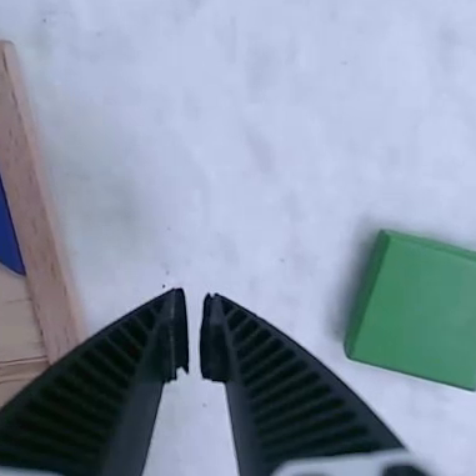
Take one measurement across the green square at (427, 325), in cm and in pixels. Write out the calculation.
Actual size ≈ 3.6 cm
Edges: (413, 376), (450, 245)
Size in the image = √((450 - 413)² + (376 - 245)²) = 136 px
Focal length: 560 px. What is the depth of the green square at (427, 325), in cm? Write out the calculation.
Depth = focal length · actual size / size in the image = 560 · 3.6 / 136 = 14.8 cm
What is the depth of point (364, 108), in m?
0.142
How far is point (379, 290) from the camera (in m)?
0.145
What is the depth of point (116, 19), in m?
0.140
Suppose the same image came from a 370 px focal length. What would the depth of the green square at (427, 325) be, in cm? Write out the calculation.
Depth = focal length · actual size / size in the image = 370 · 3.6 / 136 = 9.8 cm
